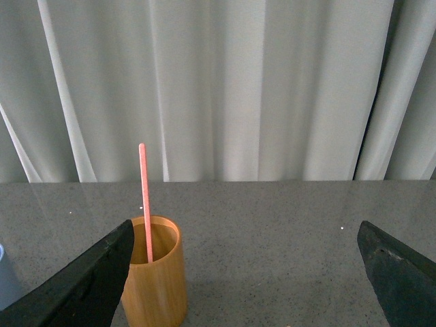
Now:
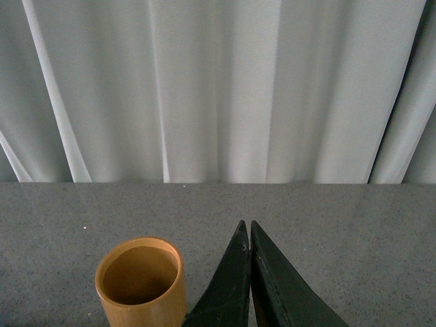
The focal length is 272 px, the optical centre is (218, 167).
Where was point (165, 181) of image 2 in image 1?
[164, 180]
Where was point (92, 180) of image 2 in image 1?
[97, 180]
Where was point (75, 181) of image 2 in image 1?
[81, 181]
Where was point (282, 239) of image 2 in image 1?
[272, 228]
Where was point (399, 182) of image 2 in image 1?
[381, 179]
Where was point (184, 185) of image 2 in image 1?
[182, 183]
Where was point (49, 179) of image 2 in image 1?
[57, 180]
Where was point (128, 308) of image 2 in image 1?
[135, 266]
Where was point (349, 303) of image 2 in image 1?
[331, 279]
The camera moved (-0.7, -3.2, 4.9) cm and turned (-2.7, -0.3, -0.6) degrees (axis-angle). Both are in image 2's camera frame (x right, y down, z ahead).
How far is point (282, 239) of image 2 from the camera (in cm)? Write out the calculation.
Match in image 1: (272, 228)
Lens distortion: small
Corrected for the turn = (272, 228) rotated by (2.7, 0.3, 0.6) degrees = (272, 215)
Shift in y = 215 - 239 = -24 px
Pixels from centre = 215 - 167 = 48 px
Depth = (focal length * move down - pixels from centre * move ahead) / shift = (272 * (-3.2) - 48 * 4.9) / (-24) = (-870.4 - 235.2) / (-24) = -1105.6 / (-24) = 46.1 cm
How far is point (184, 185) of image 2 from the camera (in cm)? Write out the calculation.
Match in image 1: (182, 183)
Lens distortion: small
Corrected for the turn = (182, 183) rotated by (2.7, 0.3, 0.6) degrees = (183, 170)
Shift in y = 170 - 185 = -15 px
Pixels from centre = 170 - 167 = 3 px
Depth = (focal length * move down - pixels from centre * move ahead) / shift = (272 * (-3.2) - 3 * 4.9) / (-15) = (-870.4 - 14.7) / (-15) = -885.1 / (-15) = 59.0 cm
